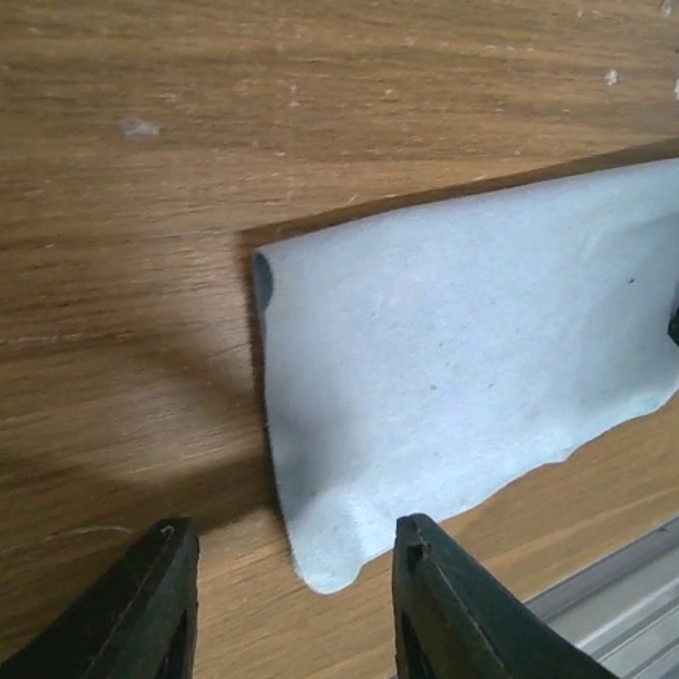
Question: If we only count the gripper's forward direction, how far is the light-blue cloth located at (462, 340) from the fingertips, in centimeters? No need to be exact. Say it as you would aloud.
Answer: Three centimetres

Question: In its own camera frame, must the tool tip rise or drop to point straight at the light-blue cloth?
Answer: Up

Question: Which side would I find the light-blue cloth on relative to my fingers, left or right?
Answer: Right

